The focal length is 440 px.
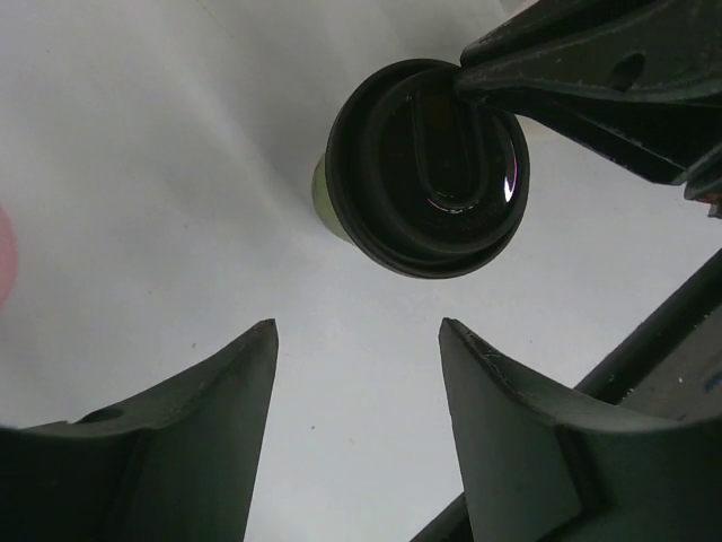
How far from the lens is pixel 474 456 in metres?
0.11

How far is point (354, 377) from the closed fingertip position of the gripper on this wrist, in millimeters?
159

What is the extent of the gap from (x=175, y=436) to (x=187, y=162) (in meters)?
0.22

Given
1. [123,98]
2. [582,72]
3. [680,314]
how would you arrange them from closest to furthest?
[582,72] → [123,98] → [680,314]

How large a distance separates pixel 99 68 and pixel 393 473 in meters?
0.31

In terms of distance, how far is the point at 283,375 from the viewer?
0.933 feet

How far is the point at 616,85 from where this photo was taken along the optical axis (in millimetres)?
99

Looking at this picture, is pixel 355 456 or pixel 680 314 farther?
pixel 680 314

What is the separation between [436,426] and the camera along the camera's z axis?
32.3 cm

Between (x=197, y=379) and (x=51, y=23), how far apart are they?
241 mm

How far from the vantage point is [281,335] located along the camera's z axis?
281mm

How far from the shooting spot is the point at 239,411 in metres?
0.10

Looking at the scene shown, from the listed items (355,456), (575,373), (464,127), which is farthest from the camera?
(575,373)

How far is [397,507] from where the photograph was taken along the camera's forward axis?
32.1cm

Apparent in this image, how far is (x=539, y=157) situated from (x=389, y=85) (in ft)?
0.67

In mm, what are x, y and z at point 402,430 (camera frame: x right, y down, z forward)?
(27, 112, 314)

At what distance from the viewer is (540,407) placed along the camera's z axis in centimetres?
7.7

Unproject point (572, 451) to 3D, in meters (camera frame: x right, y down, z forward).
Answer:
(0.027, 0.023, 0.058)

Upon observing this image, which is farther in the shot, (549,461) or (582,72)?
(582,72)

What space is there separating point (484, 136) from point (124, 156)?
19.5 centimetres

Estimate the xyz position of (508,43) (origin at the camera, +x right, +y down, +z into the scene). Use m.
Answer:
(0.047, -0.076, 0.143)

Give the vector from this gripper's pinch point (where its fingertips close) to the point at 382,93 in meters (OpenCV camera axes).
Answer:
(0.009, -0.085, 0.014)

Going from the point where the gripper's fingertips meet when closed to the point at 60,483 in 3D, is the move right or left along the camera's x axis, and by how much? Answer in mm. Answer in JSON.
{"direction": "left", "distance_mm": 32}

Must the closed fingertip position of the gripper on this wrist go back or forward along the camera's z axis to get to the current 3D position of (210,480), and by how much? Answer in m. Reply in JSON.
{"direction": "back", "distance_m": 0.065}

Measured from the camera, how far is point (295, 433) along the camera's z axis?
29.1 centimetres

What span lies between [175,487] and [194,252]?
0.21 metres

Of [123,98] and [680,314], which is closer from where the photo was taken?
[123,98]
